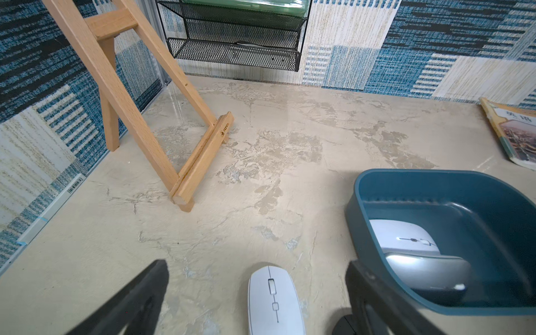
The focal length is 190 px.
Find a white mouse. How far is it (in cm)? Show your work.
Location: (274, 311)
Edge pixels: (248, 300), (298, 300)
Apparent size = 298 − 248 = 50 px
Actual size ≈ 5.5 cm
Depth = focal length × actual size / apparent size = 190 × 5.5 / 50 = 20.9 cm
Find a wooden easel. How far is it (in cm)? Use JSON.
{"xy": [90, 34], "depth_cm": 18.7}
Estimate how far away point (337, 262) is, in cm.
25.0
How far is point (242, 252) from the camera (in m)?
0.25
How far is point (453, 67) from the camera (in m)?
0.51
